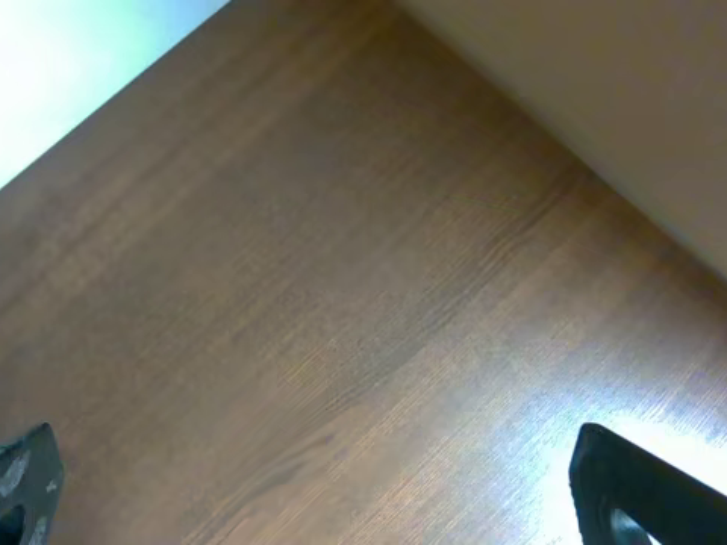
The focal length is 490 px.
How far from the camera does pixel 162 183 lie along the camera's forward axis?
1.629 feet

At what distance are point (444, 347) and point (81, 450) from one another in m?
0.355

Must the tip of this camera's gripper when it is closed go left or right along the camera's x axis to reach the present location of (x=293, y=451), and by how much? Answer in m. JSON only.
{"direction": "left", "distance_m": 0.057}

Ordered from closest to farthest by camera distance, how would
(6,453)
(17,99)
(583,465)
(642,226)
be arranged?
1. (6,453)
2. (583,465)
3. (17,99)
4. (642,226)

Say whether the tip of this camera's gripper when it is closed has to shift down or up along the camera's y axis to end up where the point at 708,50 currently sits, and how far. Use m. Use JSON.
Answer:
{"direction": "up", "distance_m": 0.186}

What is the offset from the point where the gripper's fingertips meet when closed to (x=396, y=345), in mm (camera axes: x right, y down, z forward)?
(38, 35, 379)

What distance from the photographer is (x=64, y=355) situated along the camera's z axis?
453 millimetres

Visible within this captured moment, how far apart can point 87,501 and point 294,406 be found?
0.208m

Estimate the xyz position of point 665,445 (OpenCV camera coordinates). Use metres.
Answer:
(0.273, 0.158, 0.469)

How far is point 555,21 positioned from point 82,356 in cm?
52.5

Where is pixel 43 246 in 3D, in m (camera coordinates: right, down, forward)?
(-0.329, -0.027, 0.475)

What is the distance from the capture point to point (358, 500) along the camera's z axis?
1.447 feet

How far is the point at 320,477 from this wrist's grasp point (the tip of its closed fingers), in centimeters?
38.2

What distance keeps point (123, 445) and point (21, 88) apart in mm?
344

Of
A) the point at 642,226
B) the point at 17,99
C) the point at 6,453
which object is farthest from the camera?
the point at 642,226

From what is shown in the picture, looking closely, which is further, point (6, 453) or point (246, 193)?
point (246, 193)

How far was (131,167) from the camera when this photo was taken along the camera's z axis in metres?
0.499

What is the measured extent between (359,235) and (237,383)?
18.7cm

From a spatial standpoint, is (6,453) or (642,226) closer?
(6,453)

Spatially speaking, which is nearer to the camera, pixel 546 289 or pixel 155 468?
pixel 155 468

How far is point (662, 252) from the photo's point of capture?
51.0 centimetres

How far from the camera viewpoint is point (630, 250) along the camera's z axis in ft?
1.668

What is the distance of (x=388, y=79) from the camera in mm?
537

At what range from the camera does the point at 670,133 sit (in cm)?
42.6

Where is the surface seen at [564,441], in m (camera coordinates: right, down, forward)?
(0.182, 0.154, 0.464)

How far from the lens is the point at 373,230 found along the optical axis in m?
0.497

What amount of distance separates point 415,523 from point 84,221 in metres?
0.435
